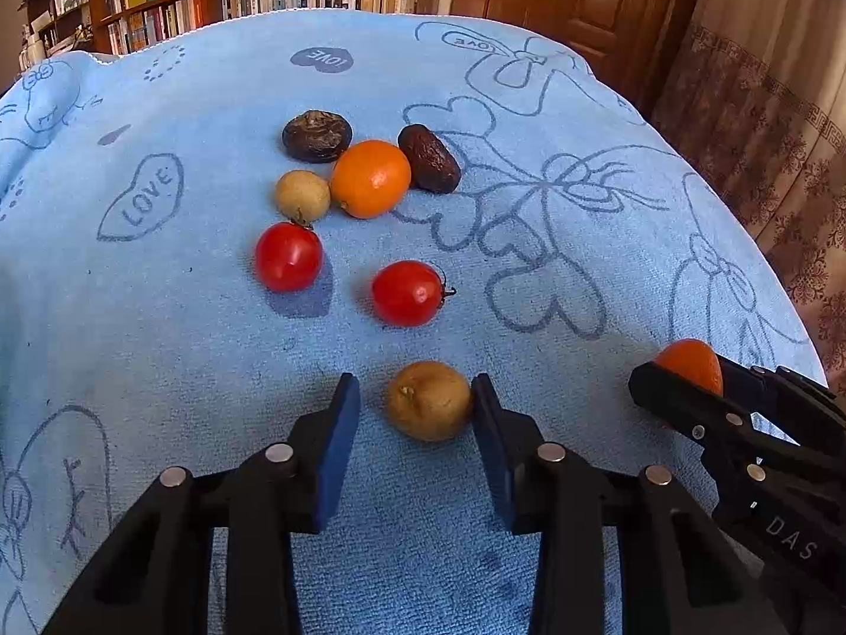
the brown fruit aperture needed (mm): 28
